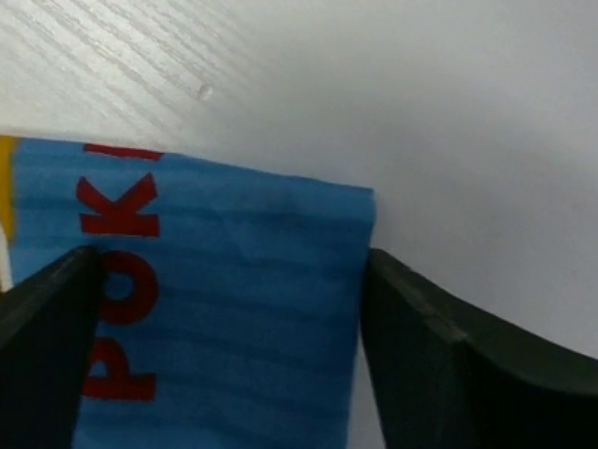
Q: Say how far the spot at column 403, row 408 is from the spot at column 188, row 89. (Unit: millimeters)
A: around 84 millimeters
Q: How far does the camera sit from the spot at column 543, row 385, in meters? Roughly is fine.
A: around 0.07 meters
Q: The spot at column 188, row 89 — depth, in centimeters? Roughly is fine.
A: around 14 centimeters
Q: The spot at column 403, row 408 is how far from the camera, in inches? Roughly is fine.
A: around 4 inches
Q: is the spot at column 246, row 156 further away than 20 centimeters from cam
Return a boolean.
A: false
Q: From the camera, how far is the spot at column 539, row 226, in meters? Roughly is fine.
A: around 0.16 meters
